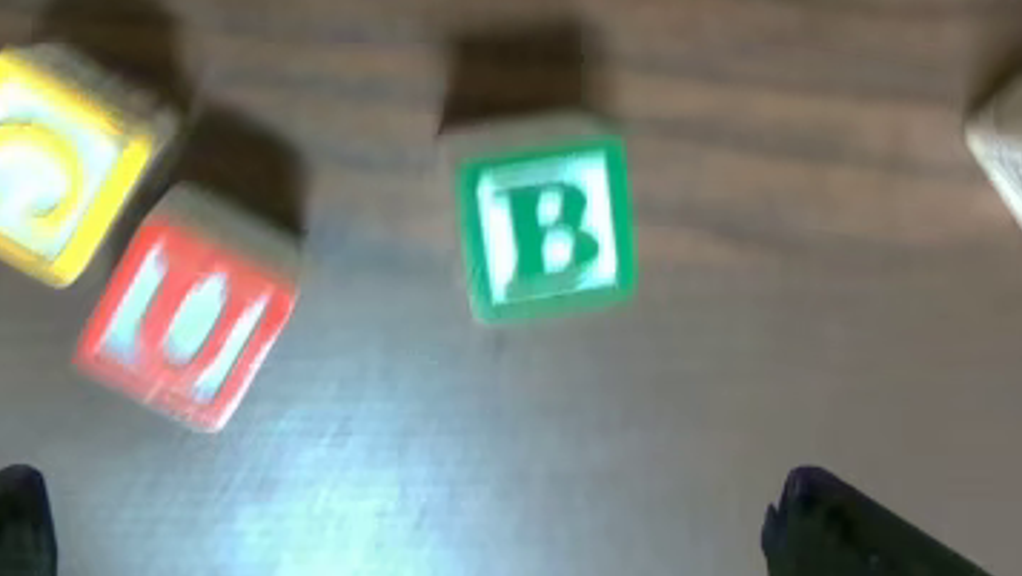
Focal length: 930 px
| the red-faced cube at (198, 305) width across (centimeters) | 2.9 |
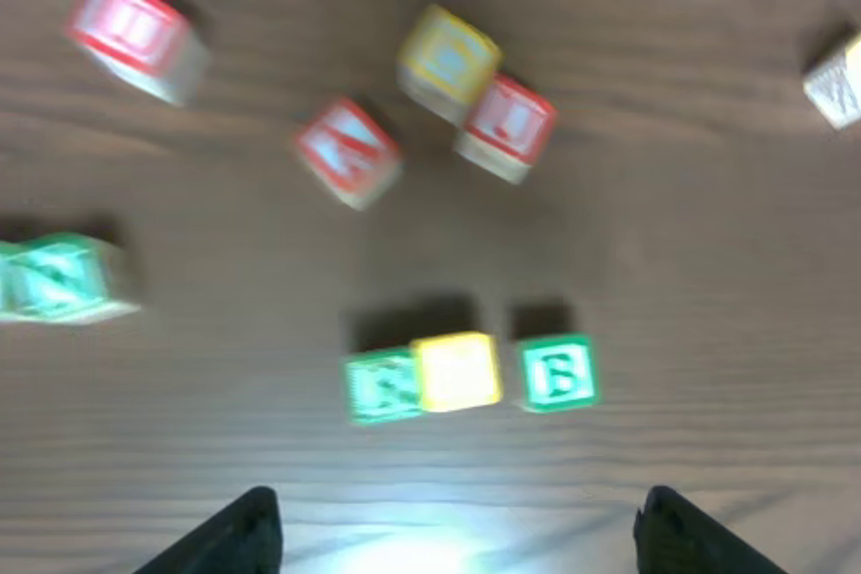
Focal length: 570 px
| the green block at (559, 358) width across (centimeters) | 3.0 |
